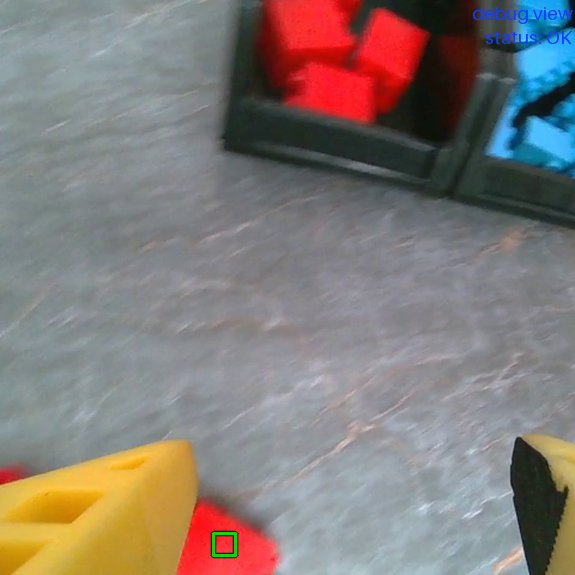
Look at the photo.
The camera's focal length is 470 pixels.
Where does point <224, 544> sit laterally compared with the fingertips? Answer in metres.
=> Left 0.051 meters.
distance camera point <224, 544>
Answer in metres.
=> 0.193 meters.
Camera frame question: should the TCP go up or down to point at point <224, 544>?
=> Down.
